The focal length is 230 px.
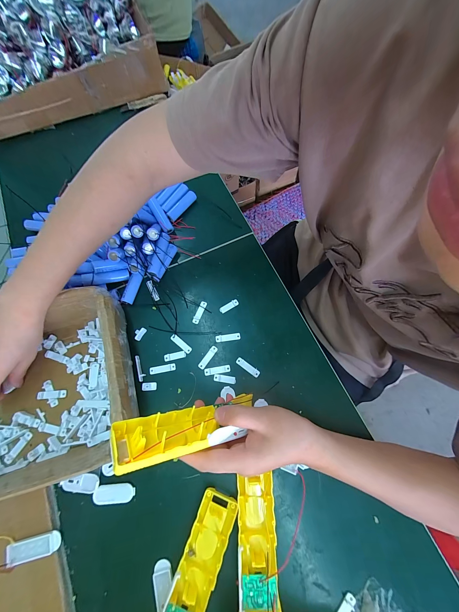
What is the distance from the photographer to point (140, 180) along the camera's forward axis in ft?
0.787

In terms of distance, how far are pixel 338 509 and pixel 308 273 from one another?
32.8cm

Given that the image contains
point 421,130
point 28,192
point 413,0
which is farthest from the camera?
point 28,192

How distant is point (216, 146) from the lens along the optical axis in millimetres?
209

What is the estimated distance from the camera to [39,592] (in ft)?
0.829

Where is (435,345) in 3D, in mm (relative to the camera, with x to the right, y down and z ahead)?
(207, 39, 229)

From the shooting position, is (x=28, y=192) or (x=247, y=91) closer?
(x=247, y=91)

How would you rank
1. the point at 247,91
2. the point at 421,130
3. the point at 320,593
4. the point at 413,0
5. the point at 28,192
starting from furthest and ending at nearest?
the point at 28,192 > the point at 320,593 > the point at 247,91 > the point at 421,130 > the point at 413,0

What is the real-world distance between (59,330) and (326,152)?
1.313 ft

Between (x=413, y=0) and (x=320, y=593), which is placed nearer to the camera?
(x=413, y=0)

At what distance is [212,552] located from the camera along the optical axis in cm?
25.5

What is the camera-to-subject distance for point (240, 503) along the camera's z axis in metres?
0.268

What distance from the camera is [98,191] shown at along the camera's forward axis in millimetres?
229

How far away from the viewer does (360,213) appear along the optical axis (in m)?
0.214

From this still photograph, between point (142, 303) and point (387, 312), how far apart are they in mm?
337

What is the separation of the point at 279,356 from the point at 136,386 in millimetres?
207

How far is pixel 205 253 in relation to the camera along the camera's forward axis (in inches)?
15.31

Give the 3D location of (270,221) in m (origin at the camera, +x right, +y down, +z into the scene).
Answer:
(0.196, -0.405, 1.095)

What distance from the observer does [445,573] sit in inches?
10.02

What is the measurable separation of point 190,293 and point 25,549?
35.8 centimetres

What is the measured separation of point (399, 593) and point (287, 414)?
238 mm

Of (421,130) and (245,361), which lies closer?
(421,130)

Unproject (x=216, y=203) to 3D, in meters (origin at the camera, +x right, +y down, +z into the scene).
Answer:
(-0.024, -0.186, 0.416)
